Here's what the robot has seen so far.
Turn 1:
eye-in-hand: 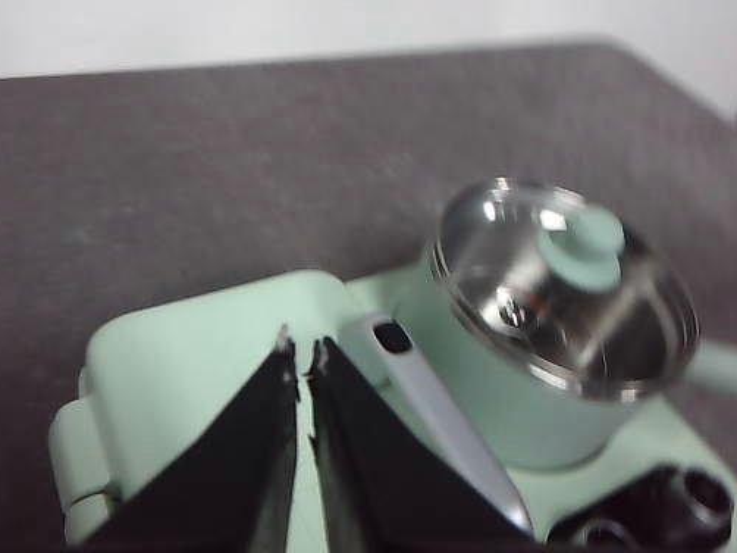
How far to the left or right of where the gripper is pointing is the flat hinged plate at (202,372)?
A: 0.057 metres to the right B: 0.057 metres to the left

B

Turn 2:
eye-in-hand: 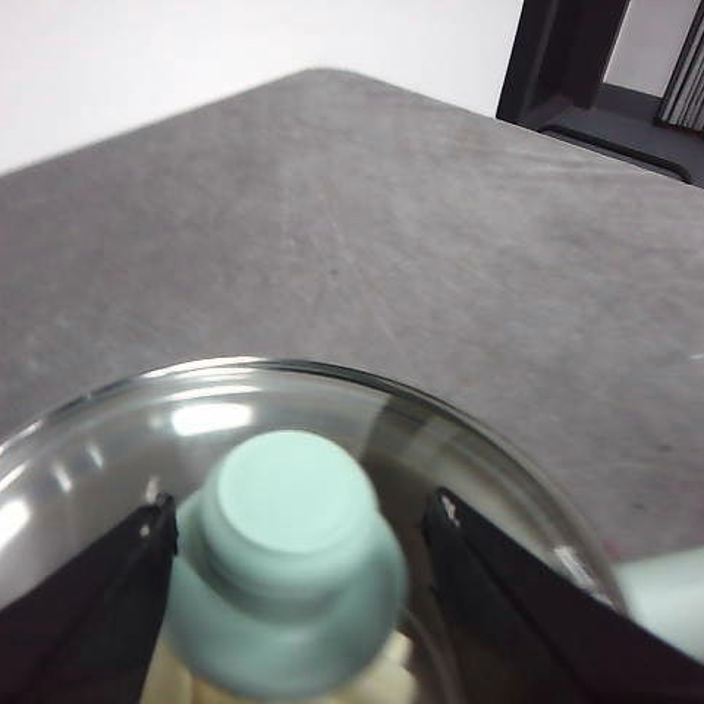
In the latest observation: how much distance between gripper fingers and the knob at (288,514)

0.012 metres

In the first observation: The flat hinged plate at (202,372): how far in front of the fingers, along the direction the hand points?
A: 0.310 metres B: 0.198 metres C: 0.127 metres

B

